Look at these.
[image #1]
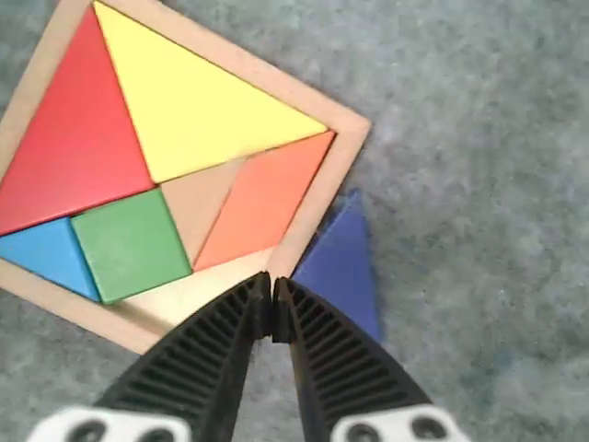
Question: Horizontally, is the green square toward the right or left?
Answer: left

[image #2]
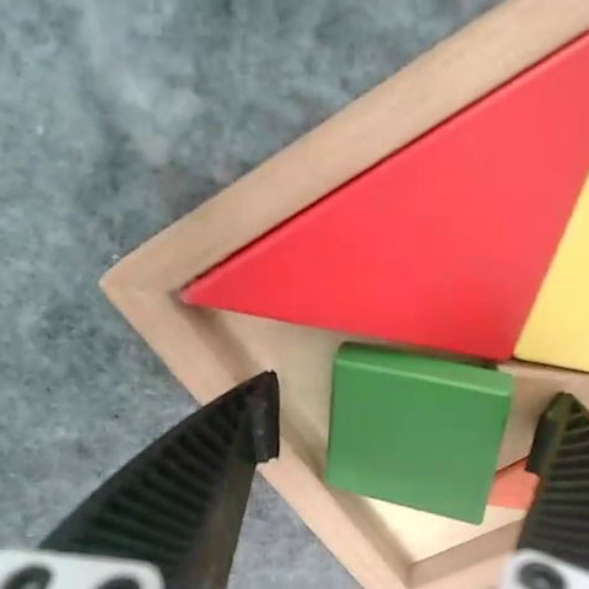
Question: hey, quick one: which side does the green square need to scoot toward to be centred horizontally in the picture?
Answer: left

